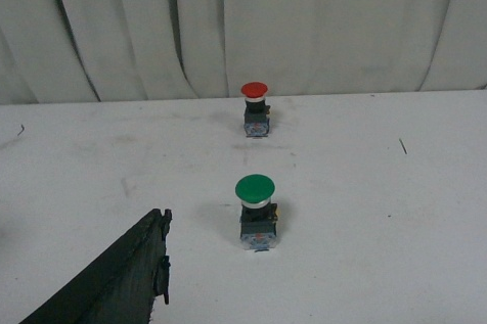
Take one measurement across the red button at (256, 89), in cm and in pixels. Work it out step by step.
True size ~ 3.6 cm
Edge pixels: (241, 89), (267, 89)
Apparent size = 267 - 241 = 26 px
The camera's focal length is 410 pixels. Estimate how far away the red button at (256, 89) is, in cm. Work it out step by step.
Distance = focal length * true size / apparent size = 410 * 3.6 / 26 = 56.8 cm
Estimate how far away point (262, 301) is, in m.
0.372
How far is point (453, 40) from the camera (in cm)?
63.6
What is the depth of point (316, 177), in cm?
51.9
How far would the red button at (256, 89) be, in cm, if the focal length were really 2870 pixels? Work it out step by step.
Distance = focal length * true size / apparent size = 2870 * 3.6 / 26 = 397.4 cm
